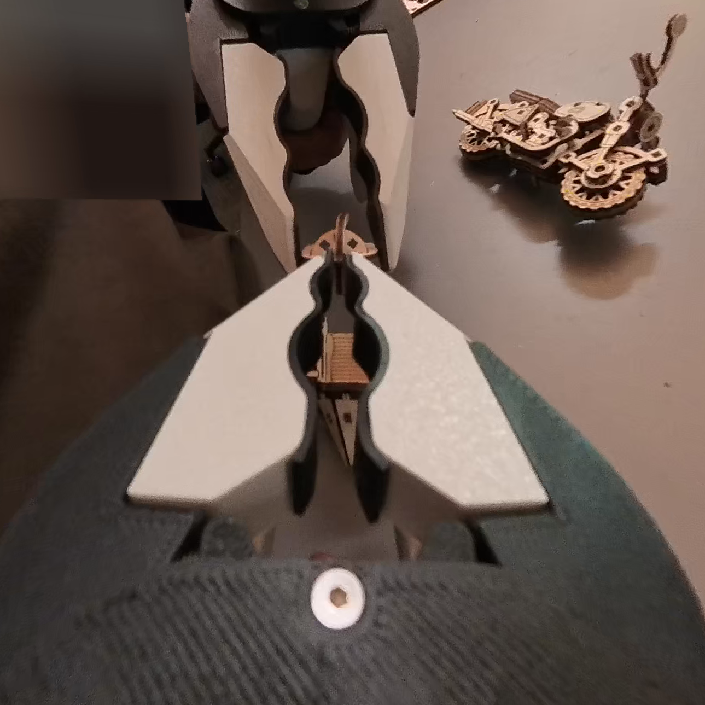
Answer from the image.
Farther one, the point at [531, 589] or the point at [318, 400]?
point at [318, 400]
distance camera the point at [117, 480]
(in inches) Just the number.
3
What is the distance between the camera and the small wooden motorbike located at [571, 144] in inches? Just the number.
8
Note to self: check how much farther the point at [406, 232] is from the camera than the point at [315, 462]. (in inches) Just the number.
7
Which of these two is further from the camera: the point at [146, 402], the point at [653, 299]?
point at [653, 299]
What's the length of the vector from the small wooden motorbike located at [571, 144] to the point at [117, 480] in inches? Just the number.
9
The point at [406, 232] is how far from the point at [315, 462] in inches? Just the number.
8
